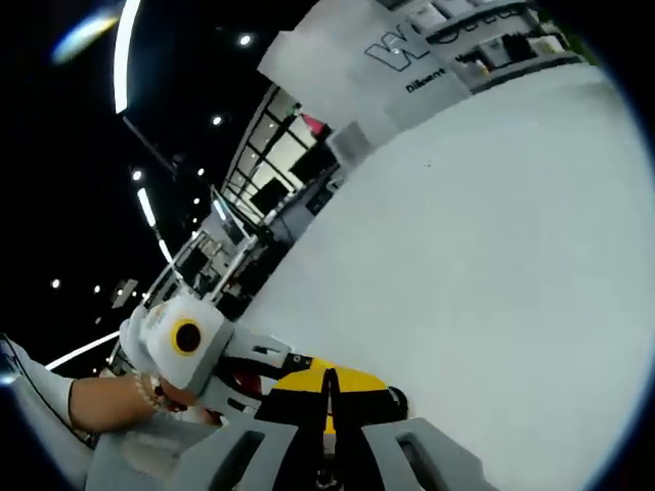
When you look at this photo, can you tell me which of the two, pixel (219, 209) or pixel (328, 193), is positioned farther away from the camera that took it? Return JSON.
Answer:
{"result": "pixel (328, 193)"}
Find the depth of pixel (448, 183). In inches, please. Return JSON.
Answer:
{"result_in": 11.4}
how far between pixel (219, 209) and pixel (432, 159)
In inches, please. Return JSON.
Answer:
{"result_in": 28.3}
Now find how far pixel (448, 183) is from pixel (328, 193). In inches, please. Return JSON.
Answer:
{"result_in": 80.6}
Is pixel (470, 268) at less than 3 inches from the camera? Return JSON.
Answer:
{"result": false}
